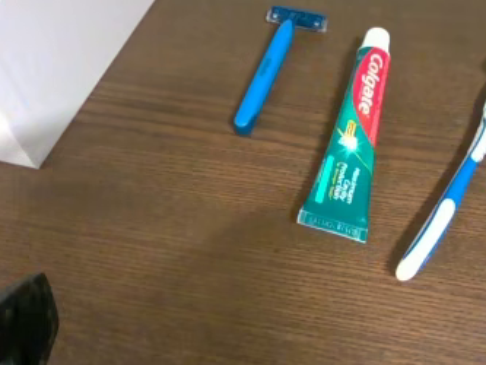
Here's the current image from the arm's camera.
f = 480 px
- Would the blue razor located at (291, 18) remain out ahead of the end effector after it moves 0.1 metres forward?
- yes
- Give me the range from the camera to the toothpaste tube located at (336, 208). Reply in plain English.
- I'd estimate 0.235 metres.
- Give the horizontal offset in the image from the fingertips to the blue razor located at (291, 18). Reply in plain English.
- 0.005 metres right or so.
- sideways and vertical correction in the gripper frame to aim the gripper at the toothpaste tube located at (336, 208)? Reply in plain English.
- Go 0.026 metres right and 0.063 metres down.
